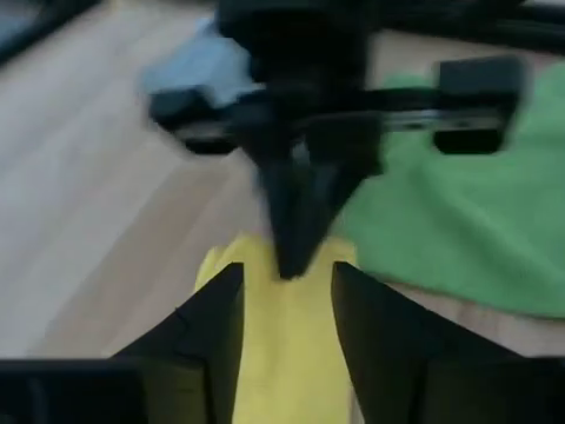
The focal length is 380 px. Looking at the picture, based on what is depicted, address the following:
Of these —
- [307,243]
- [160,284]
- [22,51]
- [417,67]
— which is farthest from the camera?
[22,51]

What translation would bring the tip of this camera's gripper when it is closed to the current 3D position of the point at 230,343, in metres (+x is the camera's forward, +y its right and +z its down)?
(-0.036, -0.012, 0.006)

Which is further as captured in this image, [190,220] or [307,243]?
[190,220]

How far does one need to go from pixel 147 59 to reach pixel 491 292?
416 mm

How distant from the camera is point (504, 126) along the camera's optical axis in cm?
17.3

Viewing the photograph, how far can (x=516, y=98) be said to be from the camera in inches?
6.07

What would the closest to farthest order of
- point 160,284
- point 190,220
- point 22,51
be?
point 160,284 < point 190,220 < point 22,51

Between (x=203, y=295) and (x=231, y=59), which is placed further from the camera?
(x=231, y=59)

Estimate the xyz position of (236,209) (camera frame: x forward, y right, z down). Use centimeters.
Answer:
(29.3, -3.7, -0.2)

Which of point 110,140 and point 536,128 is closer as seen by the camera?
point 536,128

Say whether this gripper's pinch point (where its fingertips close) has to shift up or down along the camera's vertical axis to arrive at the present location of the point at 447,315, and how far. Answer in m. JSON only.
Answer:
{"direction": "down", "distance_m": 0.043}

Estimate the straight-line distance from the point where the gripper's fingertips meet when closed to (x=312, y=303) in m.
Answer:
0.135

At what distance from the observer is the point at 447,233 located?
10.18 inches

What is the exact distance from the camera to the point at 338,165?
0.625 feet

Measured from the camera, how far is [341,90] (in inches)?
7.07

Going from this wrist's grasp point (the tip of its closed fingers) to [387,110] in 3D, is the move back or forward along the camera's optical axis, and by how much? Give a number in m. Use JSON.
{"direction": "forward", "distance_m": 0.067}

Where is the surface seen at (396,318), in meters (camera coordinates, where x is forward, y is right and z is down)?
(0.073, 0.021, 0.020)

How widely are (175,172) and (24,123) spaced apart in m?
0.189

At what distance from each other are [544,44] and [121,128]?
44.7 centimetres

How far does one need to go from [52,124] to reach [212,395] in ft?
1.296

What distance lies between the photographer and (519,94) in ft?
0.498

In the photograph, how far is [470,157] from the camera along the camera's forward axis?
296mm

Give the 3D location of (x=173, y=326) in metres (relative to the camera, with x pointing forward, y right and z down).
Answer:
(0.067, -0.020, 0.021)

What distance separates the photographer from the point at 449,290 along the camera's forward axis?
244mm

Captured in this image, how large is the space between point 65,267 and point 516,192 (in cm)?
31.6

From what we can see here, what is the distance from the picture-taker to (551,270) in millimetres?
239

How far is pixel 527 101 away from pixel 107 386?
384mm
